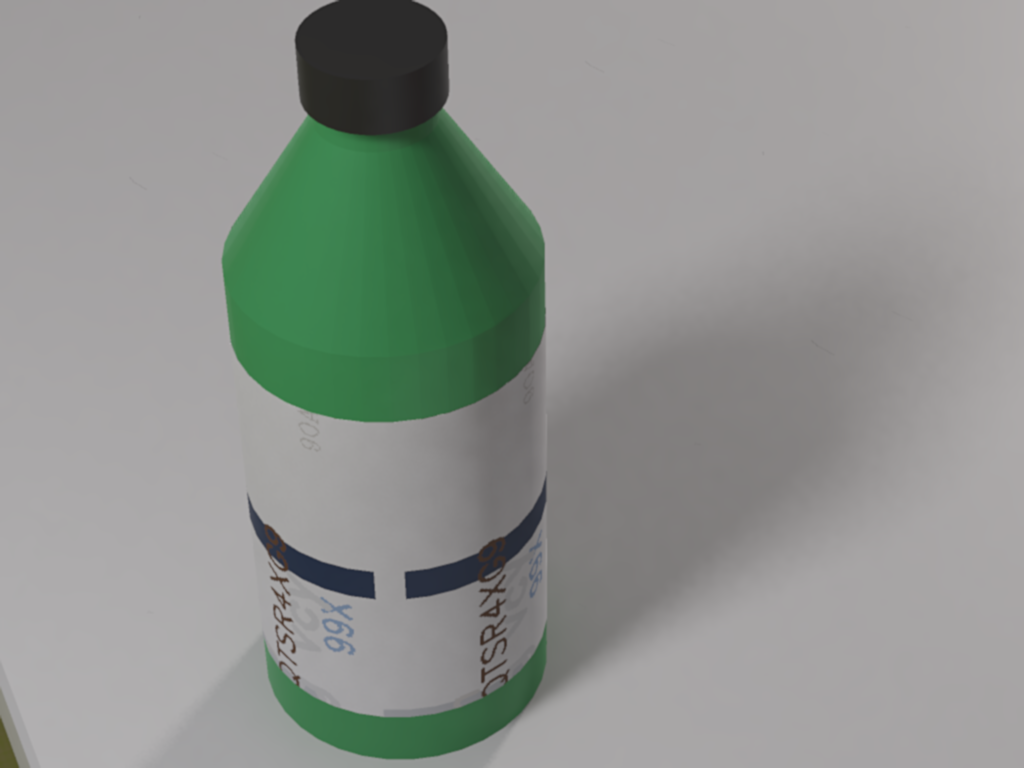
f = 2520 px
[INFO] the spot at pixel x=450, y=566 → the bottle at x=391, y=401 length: 0.051 metres
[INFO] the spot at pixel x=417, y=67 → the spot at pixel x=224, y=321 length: 0.232 metres
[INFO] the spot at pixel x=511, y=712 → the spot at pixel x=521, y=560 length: 0.047 metres
